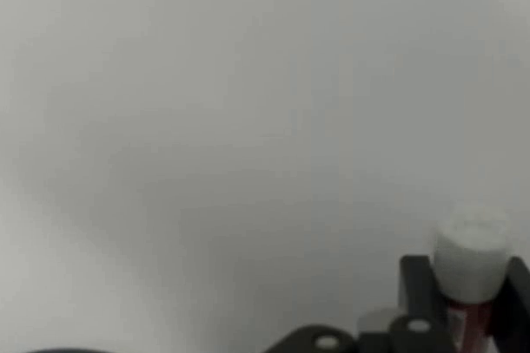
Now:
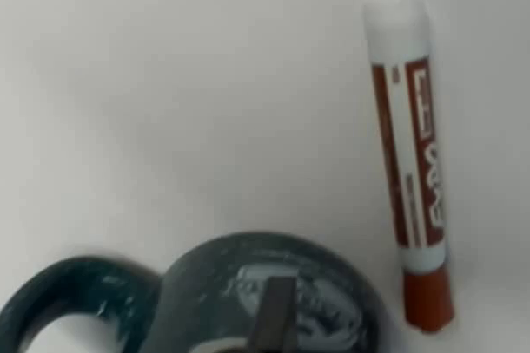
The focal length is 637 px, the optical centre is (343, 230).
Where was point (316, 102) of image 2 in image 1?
[126, 209]
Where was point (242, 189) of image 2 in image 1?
[39, 305]
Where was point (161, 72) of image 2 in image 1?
out of view
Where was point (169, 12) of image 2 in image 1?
out of view
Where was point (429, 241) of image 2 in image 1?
out of view
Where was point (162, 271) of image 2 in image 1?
out of view
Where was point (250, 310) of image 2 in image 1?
out of view
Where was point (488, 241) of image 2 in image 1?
out of view
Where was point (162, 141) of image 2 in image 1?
out of view
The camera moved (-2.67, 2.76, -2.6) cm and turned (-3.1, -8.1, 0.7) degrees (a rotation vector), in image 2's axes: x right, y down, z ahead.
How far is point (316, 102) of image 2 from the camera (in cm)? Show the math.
Match in image 1: (126, 209)
Lens distortion: small
With the camera's turn undone = (126, 209) rotated by (3.1, 8.1, -0.7) degrees = (222, 178)
Shift in x = 222 − 316 = -94 px
Pixels from centre = 222 − 343 = -121 px
Depth = (focal length × move right − pixels from centre × move ahead) ÷ shift = (637 × (-2.67) − (-121) × (-2.6)) ÷ (-94) = (-1700.79 − 314.6) ÷ (-94) = -2015.39 ÷ (-94) = 21.4 cm
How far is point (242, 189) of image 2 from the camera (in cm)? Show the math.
Match in image 1: (39, 305)
Lens distortion: small
With the camera's turn undone = (39, 305) rotated by (3.1, 8.1, -0.7) degrees = (145, 270)
Shift in x = 145 − 242 = -97 px
Pixels from centre = 145 − 343 = -198 px
Depth = (focal length × move right − pixels from centre × move ahead) ÷ shift = (637 × (-2.67) − (-198) × (-2.6)) ÷ (-97) = (-1700.79 − 514.8) ÷ (-97) = -2215.59 ÷ (-97) = 22.8 cm
